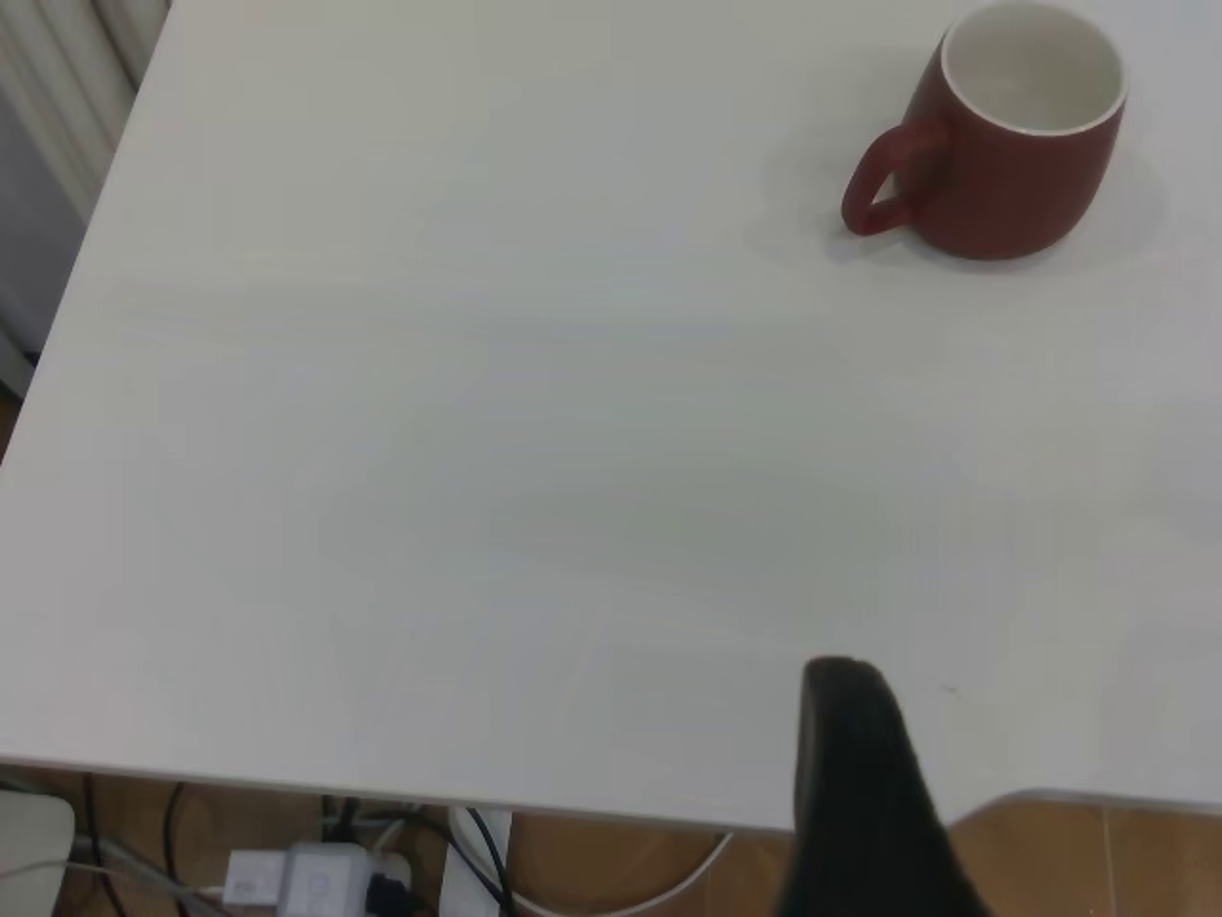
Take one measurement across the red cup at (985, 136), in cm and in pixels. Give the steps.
Real size ~ 9.7 cm
Edge pixels: (916, 90), (1089, 205)
Size in pixels = sqrt((1089 - 916)**2 + (205 - 90)**2) = 208 px
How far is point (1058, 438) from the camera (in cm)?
51.9
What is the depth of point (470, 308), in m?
0.554
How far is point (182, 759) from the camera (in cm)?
46.1
